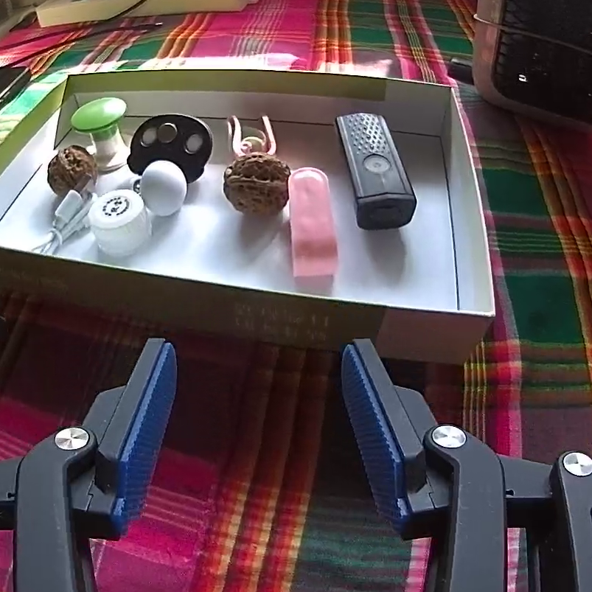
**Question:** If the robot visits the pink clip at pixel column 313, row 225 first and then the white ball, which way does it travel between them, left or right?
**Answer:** Left.

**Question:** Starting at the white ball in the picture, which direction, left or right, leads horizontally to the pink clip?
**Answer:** Right.

